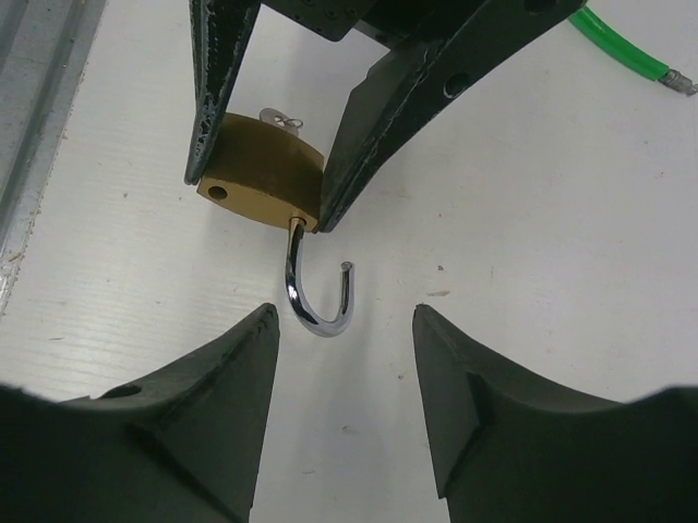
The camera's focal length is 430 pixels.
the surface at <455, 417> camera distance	9.1 cm
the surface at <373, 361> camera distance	24.9 cm
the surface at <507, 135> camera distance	30.3 cm
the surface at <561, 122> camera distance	31.7 cm
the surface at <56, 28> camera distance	25.1 cm
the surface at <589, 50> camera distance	33.9 cm
